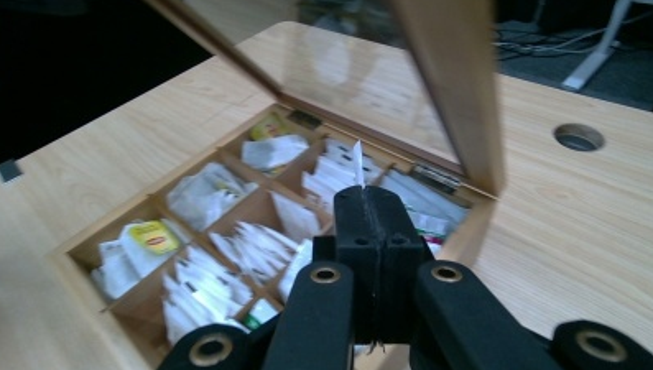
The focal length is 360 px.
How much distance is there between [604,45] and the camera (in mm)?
1557

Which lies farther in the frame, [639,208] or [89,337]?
[639,208]

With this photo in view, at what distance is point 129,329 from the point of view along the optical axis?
21.9 centimetres

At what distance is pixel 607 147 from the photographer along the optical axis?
36.5 cm

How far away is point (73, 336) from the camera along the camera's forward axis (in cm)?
29.0

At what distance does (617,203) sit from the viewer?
316 mm

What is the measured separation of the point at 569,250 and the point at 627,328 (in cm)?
6.6

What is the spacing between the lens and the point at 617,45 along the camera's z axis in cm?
166.3

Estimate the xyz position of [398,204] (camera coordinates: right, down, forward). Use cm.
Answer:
(2.2, 0.6, 10.6)

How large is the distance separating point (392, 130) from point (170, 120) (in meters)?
0.363

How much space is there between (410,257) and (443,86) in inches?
3.15

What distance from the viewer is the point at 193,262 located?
238mm

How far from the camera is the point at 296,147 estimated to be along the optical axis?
1.058 feet

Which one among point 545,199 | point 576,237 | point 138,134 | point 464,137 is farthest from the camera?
point 138,134

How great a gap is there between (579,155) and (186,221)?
1.259ft

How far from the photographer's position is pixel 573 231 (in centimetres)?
30.2

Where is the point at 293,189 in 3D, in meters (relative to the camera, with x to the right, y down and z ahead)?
(-0.027, 0.004, 0.300)

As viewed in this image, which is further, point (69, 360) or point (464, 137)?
point (69, 360)

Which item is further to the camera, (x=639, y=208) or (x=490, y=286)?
(x=639, y=208)

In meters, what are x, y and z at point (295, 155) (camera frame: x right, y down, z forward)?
(-0.027, -0.026, 0.315)

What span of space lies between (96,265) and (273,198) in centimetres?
14.2

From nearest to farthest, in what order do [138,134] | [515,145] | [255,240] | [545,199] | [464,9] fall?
[464,9] < [255,240] < [545,199] < [515,145] < [138,134]

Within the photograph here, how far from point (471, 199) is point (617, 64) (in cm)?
189.0
